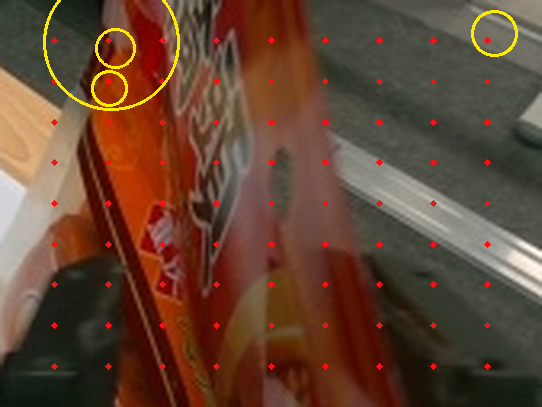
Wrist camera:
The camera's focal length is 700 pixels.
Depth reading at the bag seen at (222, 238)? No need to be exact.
0.10 metres
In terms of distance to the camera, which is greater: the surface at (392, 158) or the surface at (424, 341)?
the surface at (392, 158)
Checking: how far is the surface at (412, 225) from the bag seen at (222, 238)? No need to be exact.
1.12 metres
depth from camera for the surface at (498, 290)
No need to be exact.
1.14 metres
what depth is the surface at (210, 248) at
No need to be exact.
0.10 metres
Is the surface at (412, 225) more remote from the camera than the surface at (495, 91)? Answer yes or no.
no
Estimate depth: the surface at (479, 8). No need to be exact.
1.56 metres
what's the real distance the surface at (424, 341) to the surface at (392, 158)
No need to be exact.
1.22 metres
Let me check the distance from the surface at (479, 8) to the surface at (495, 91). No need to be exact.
0.24 metres
